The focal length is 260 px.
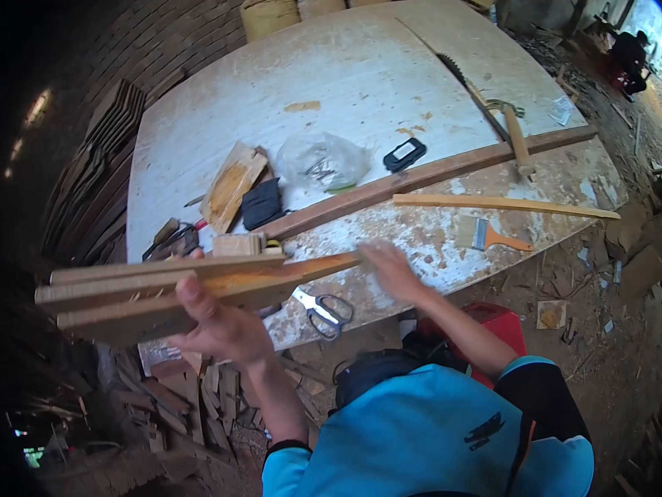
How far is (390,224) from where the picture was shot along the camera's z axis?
0.534 m

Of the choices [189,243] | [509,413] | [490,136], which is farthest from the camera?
[189,243]

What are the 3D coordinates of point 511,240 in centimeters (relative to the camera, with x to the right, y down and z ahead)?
(39.7, -2.2, 46.1)

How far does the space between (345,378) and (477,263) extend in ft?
1.164

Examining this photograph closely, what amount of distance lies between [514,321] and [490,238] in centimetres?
39.9

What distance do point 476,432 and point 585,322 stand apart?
1.768 m

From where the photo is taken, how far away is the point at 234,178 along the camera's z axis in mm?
592

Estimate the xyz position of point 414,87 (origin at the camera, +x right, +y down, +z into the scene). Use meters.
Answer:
(0.236, -0.483, 0.618)

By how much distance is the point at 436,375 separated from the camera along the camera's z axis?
1.002ft

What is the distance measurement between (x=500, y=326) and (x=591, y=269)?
1.368 meters

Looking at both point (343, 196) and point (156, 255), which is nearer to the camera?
point (343, 196)

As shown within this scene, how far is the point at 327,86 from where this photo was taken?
2.210 ft

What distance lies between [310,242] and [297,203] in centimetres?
10.5

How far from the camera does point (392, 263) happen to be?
437mm

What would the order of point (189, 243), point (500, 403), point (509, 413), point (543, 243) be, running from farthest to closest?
1. point (189, 243)
2. point (543, 243)
3. point (500, 403)
4. point (509, 413)

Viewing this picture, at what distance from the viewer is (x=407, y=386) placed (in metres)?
0.320

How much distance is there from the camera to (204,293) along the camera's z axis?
0.135 metres

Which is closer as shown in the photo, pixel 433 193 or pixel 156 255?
pixel 433 193

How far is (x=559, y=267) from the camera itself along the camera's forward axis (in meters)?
1.075

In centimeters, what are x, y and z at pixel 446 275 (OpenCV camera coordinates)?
(23.6, 5.5, 48.4)

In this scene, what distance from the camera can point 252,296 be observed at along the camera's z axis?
22.0cm

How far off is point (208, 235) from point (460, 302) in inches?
47.47

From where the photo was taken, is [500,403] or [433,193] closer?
[500,403]
